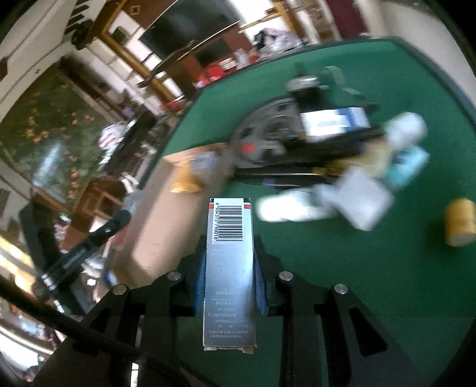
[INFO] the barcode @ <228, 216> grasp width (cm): 1.8
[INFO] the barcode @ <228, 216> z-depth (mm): 113
